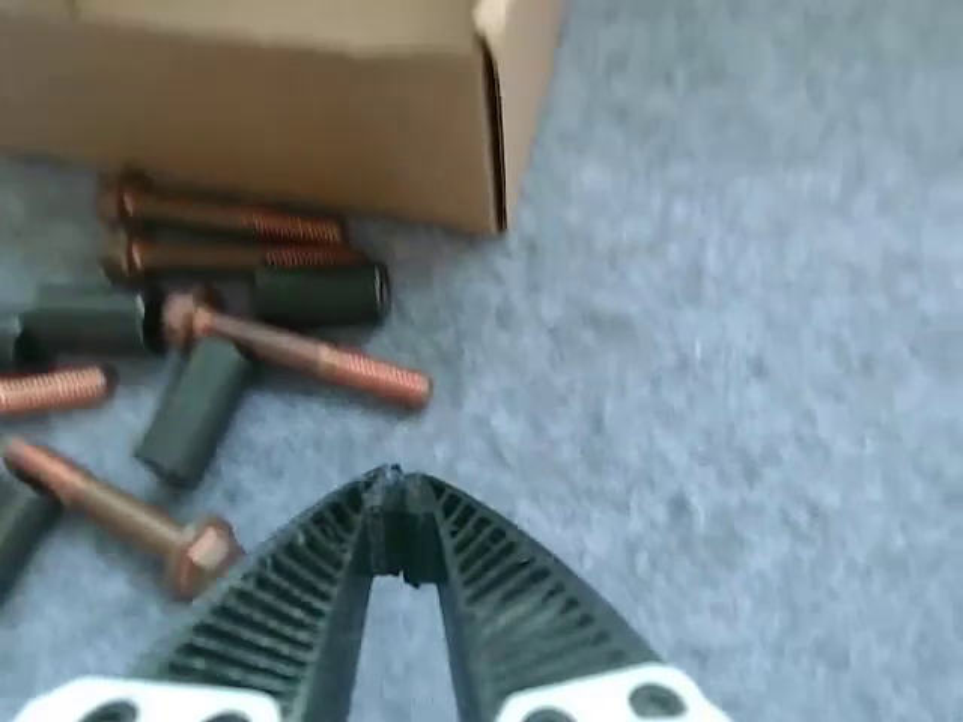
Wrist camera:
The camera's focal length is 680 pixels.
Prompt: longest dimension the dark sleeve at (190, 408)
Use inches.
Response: Probably 1.5 in.

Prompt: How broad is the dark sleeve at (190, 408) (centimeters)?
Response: I'd estimate 1.9 cm.

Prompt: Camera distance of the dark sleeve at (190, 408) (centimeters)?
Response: The depth is 17.4 cm.

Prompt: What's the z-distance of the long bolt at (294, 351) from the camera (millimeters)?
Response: Close to 185 mm.

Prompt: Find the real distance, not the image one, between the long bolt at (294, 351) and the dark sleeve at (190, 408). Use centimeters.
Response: They're about 3.0 cm apart.

